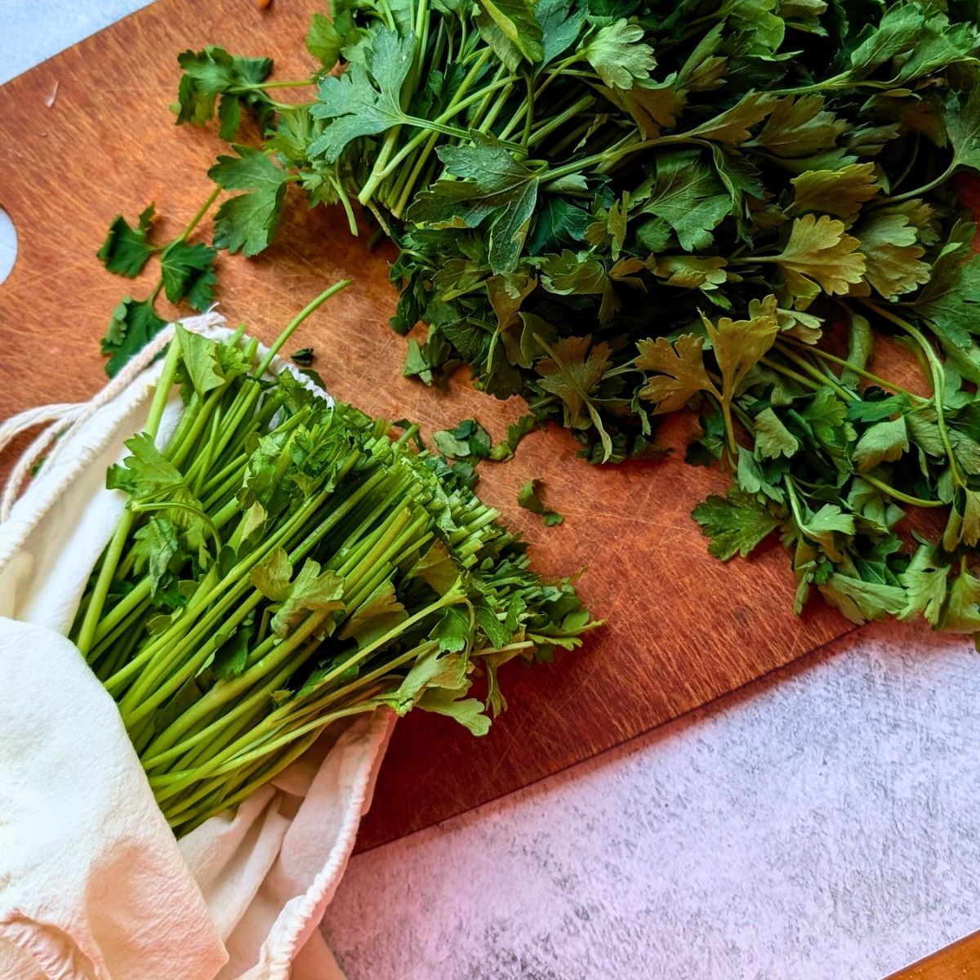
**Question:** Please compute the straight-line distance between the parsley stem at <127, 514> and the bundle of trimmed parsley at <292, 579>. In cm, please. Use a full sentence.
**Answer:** The bundle of trimmed parsley at <292, 579> lies at a distance from the parsley stem at <127, 514> of about 6.0 cm.

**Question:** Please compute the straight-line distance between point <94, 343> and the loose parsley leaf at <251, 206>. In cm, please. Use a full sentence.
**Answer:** The loose parsley leaf at <251, 206> lies at a distance from point <94, 343> of about 7.6 cm.

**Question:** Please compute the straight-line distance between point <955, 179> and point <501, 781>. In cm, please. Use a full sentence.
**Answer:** Point <501, 781> lies at a distance from point <955, 179> of about 27.6 cm.

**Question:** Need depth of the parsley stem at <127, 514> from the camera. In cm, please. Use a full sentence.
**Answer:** From where the picture was taken, the parsley stem at <127, 514> is about 42.5 cm away.

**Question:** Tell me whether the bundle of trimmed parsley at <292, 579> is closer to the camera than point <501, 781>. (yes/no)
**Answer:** Yes.

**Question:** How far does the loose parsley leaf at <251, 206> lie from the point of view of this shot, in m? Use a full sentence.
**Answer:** Relative to the camera, the loose parsley leaf at <251, 206> sits at a depth of 0.484 m.

